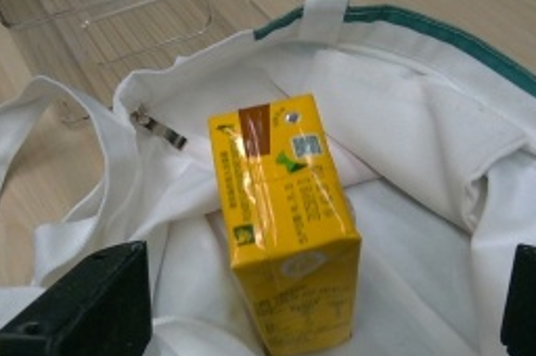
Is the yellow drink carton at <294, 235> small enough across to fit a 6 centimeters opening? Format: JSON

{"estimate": true}

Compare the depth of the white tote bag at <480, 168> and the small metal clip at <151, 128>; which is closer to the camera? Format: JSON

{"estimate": "white tote bag"}

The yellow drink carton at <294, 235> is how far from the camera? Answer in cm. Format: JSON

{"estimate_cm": 14.0}

